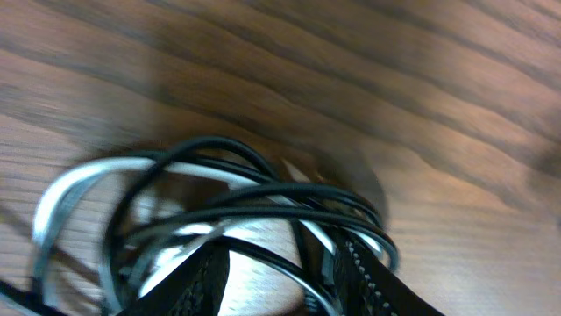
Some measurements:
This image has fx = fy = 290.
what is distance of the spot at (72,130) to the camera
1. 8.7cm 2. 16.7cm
1.
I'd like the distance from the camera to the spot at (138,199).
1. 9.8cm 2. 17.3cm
1.
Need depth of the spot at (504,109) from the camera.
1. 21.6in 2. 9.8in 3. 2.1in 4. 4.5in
4.
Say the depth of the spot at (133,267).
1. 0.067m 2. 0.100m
2.
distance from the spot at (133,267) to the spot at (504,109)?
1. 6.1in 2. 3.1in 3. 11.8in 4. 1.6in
1.
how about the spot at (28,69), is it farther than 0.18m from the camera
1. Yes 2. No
2.
